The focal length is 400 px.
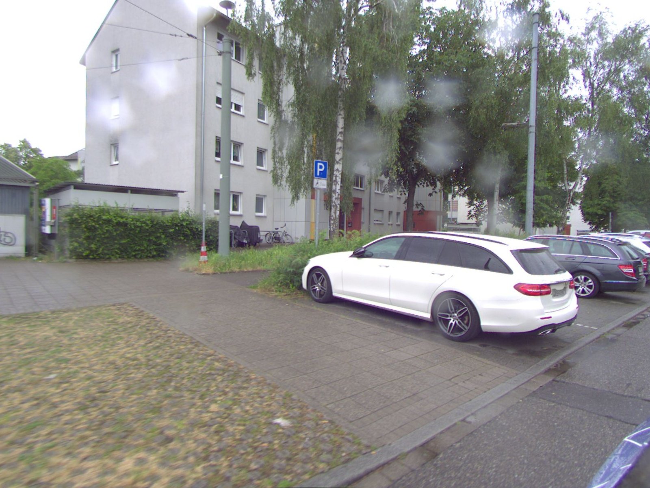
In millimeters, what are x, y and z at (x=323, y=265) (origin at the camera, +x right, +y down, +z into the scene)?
(-28, 406, 7809)

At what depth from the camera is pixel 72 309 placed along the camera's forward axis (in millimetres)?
6195

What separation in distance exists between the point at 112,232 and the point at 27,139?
72559mm

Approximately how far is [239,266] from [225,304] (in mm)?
4368

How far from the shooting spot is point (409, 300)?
6365mm

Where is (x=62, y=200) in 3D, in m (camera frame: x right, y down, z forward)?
(-9.16, -1.46, 13.78)

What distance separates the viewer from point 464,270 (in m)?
5.77

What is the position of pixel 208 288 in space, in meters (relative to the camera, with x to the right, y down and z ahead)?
(-2.46, 0.91, 8.47)

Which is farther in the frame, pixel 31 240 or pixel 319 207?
pixel 319 207

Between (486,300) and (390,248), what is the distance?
6.14 ft

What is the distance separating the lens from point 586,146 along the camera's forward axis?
1117 inches

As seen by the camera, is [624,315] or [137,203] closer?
[624,315]

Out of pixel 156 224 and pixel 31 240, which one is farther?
pixel 31 240

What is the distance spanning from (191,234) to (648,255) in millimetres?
14075

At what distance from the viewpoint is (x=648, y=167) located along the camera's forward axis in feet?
101

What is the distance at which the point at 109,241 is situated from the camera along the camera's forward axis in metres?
12.6

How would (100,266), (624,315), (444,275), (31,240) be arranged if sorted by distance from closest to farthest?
1. (444,275)
2. (624,315)
3. (100,266)
4. (31,240)

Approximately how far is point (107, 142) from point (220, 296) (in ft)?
67.5

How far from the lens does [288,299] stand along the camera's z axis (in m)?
7.76

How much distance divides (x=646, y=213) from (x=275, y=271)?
234ft

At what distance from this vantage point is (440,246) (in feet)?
20.1

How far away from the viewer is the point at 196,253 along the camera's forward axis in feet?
38.9

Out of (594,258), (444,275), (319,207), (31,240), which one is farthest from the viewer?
(319,207)
